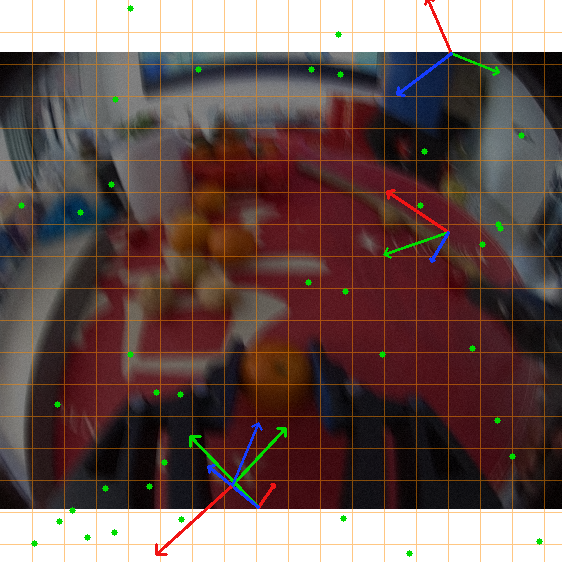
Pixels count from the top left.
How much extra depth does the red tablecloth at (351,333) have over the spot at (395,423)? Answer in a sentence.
My estimate is 7.5 centimeters.
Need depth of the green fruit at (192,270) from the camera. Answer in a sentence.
Its depth is about 14.1 centimeters.
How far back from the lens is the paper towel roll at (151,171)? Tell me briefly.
Estimated at 17.4 centimeters.
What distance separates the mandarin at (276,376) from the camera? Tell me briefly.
Estimated at 9.0 centimeters.
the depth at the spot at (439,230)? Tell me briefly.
About 21.6 centimeters.
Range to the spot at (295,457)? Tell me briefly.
Roughly 9.1 centimeters from the viewpoint.
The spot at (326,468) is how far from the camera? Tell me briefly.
Approximately 8.6 centimeters.
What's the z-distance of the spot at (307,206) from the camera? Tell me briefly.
Around 22.8 centimeters.
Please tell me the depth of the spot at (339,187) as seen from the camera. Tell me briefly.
Maybe 25.4 centimeters.
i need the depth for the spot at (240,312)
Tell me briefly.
Depth: 14.7 centimeters.
